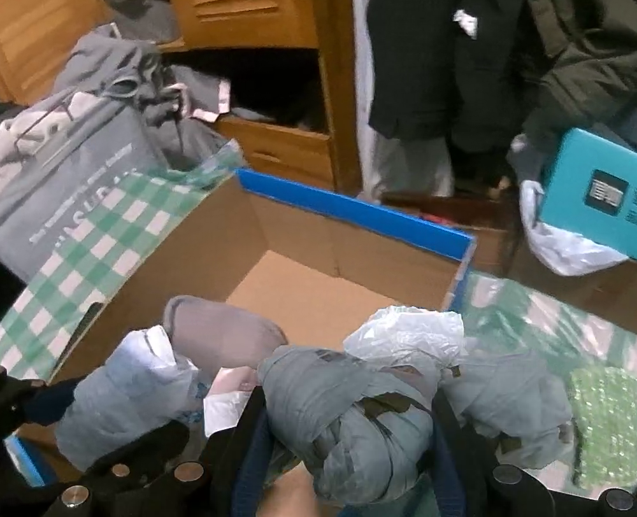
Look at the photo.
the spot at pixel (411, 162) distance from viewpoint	762 mm
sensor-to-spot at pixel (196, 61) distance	935 mm
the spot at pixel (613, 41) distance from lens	303 mm
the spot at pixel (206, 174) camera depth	648 mm
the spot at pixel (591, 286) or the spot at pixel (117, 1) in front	the spot at pixel (591, 286)
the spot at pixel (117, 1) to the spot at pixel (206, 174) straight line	700 mm
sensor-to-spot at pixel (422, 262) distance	290 mm
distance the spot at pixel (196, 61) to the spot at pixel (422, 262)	936 mm
